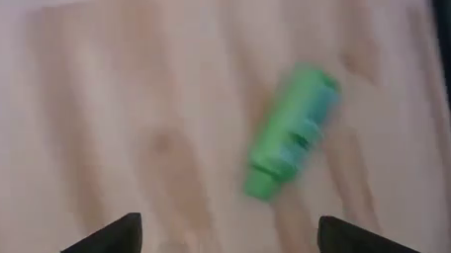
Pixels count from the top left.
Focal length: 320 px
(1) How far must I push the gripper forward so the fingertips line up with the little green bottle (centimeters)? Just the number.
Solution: 11.1
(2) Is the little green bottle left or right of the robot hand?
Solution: right
